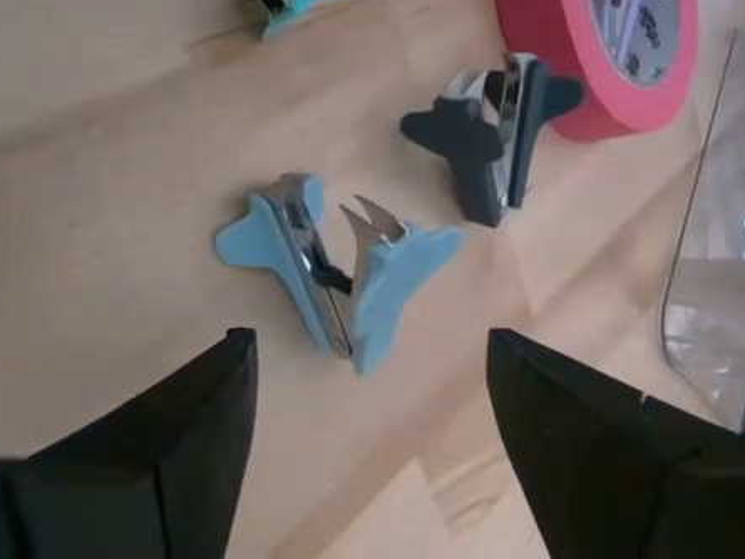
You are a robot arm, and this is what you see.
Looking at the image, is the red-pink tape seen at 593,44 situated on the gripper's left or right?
right

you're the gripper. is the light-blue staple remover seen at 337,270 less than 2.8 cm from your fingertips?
no

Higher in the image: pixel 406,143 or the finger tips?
pixel 406,143

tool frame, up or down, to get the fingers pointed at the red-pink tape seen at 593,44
up

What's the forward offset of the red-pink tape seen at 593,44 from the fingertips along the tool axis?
4.5 in

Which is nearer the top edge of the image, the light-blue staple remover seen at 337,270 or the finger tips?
the light-blue staple remover seen at 337,270

